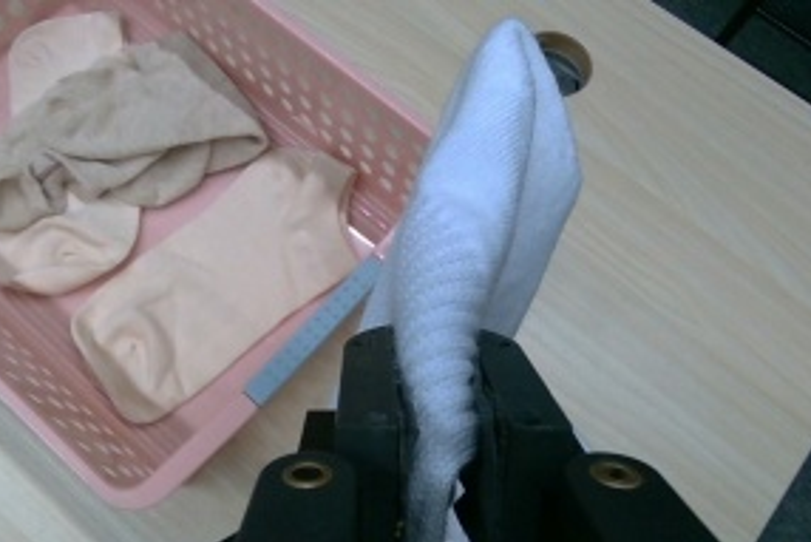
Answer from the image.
longest extent of the beige-brown sock at x=185, y=310: 17.2 cm
measured depth of the beige-brown sock at x=185, y=310: 33.6 cm
the beige-brown sock at x=185, y=310 grip opening: 7.6 cm
